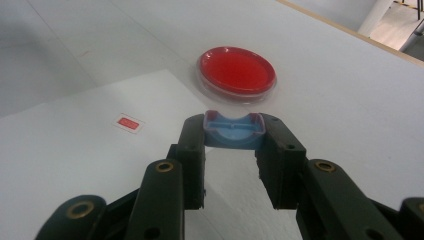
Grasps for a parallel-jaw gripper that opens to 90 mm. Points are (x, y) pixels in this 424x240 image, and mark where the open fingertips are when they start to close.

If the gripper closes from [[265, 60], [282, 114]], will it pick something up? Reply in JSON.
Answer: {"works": false, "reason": "slips"}

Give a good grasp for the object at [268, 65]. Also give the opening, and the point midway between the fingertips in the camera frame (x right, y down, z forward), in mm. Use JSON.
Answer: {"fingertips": [[191, 66], [278, 89]], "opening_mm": 90, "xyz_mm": [23, -42, 217]}

